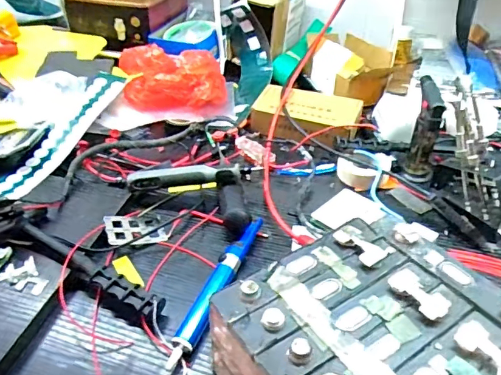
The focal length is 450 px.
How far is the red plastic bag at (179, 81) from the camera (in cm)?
67.7
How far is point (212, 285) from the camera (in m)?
0.427
